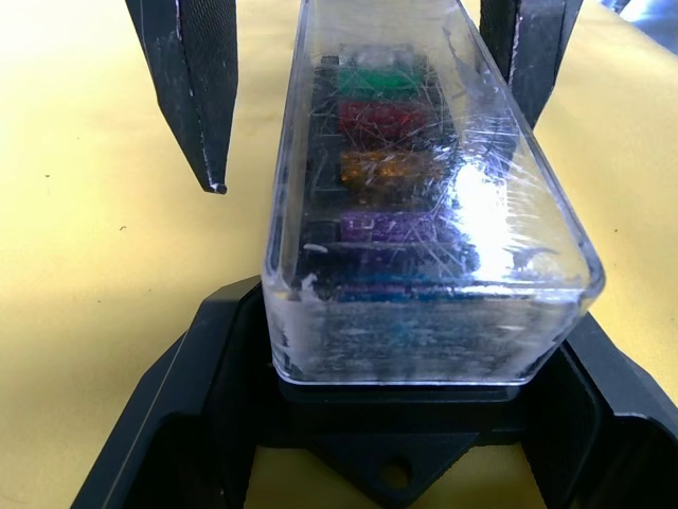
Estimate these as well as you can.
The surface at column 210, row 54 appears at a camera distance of 3 inches.
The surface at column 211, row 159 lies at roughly 3 inches from the camera.
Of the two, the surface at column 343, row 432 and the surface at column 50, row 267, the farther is the surface at column 50, row 267.
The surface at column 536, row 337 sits 2 inches from the camera.
